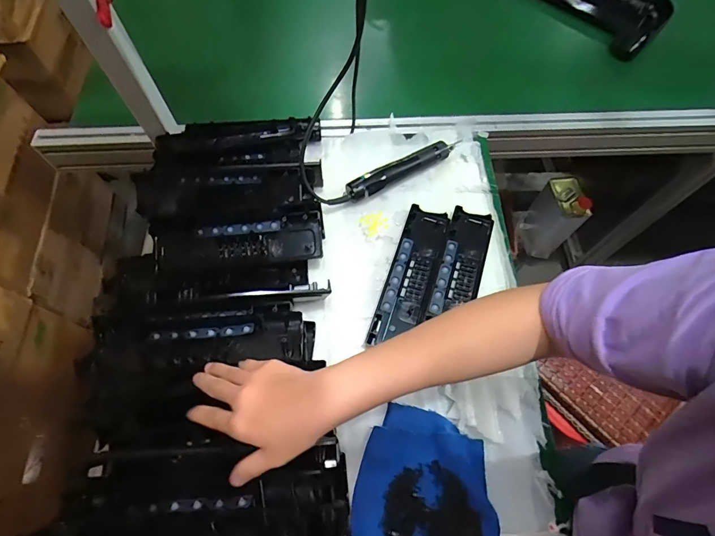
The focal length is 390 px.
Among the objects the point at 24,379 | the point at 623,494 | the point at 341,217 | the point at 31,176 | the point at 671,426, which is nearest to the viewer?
the point at 671,426

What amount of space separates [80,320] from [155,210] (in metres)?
0.850

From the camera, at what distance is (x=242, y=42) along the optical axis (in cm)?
128.2

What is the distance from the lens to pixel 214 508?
37.0cm

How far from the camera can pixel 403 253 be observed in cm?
61.3

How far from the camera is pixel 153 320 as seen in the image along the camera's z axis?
0.489 m

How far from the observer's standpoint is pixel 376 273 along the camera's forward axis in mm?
611

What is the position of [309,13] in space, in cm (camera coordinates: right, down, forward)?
(-13.3, -71.1, 107.9)

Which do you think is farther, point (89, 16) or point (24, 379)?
point (24, 379)

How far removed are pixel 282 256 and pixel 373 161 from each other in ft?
0.914

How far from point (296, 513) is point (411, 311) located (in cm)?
29.7

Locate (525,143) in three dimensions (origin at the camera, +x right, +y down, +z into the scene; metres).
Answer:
(0.329, -0.243, 0.755)

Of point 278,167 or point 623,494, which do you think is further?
point 278,167

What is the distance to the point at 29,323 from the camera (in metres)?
0.991

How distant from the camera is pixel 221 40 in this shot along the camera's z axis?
4.283ft

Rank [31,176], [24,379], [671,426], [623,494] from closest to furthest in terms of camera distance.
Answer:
[671,426] → [623,494] → [24,379] → [31,176]

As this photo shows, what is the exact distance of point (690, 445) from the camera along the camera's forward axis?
8.61 inches

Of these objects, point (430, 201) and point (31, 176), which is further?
point (31, 176)

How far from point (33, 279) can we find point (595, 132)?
4.565 feet

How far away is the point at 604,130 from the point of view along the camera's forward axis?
0.718 metres

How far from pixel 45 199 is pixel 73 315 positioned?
1.142 feet

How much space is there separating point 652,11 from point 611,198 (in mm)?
731

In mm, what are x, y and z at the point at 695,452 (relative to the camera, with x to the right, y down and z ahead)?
(189, 103, 216)
